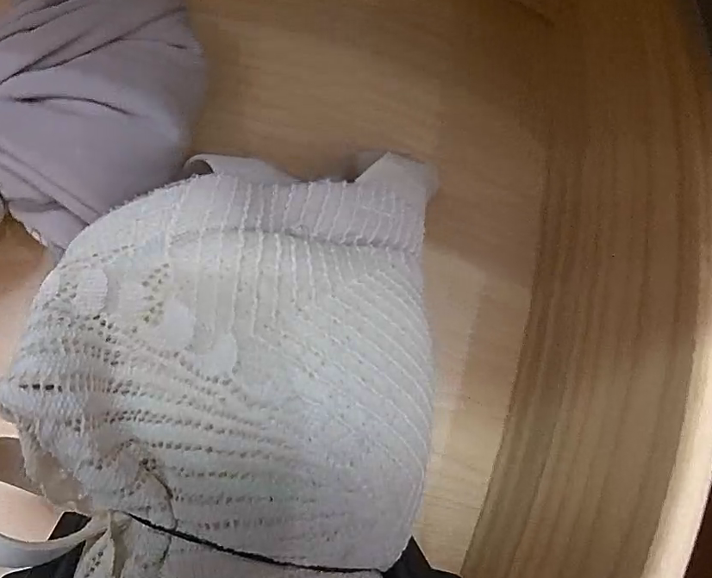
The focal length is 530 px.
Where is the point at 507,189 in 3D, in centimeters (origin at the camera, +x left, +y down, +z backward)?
(-5.4, -3.6, -18.2)

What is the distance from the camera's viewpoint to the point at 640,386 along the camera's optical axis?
111 millimetres

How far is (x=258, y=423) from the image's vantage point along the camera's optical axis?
0.08 metres

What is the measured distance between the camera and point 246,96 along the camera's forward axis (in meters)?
0.16

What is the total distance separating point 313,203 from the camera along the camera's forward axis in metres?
0.09

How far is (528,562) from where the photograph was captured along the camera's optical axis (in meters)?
0.12

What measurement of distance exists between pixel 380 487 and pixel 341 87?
0.431 ft

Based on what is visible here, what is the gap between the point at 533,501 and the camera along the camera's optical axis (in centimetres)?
13.2

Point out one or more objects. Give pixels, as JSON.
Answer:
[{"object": "cream lace bra", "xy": [234, 406]}]

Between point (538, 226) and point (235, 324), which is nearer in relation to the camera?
point (235, 324)

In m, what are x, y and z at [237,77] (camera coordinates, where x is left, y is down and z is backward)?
(0.034, -0.069, -0.160)

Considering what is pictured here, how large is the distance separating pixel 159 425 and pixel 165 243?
2.9 centimetres

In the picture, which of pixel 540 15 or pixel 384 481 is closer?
pixel 384 481

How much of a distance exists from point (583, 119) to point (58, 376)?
0.559ft

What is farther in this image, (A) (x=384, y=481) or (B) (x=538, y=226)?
(B) (x=538, y=226)

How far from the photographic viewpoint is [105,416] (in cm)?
7.1

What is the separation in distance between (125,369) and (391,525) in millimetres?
52

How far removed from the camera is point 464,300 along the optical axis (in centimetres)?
16.9
